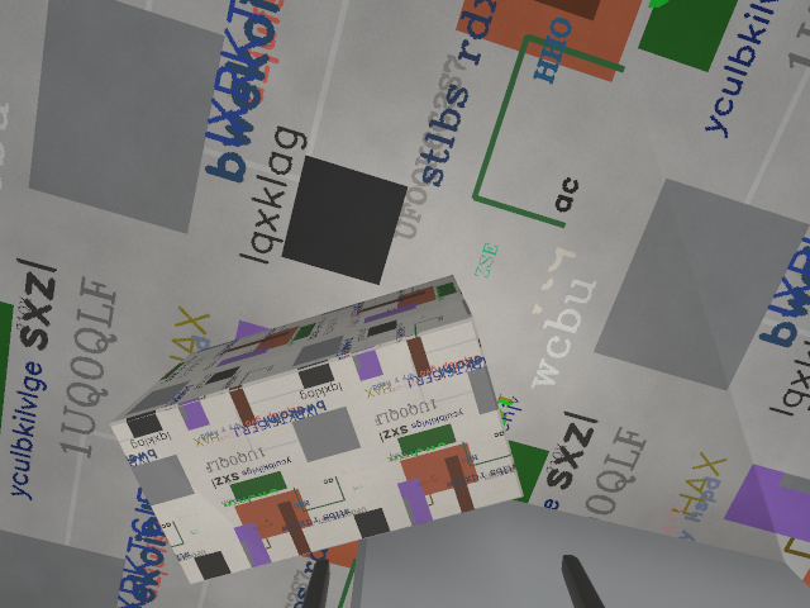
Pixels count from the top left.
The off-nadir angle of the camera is 15 degrees.
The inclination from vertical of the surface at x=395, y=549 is 0 degrees.
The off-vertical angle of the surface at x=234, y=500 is 90 degrees.
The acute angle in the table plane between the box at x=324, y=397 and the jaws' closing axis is 16 degrees.
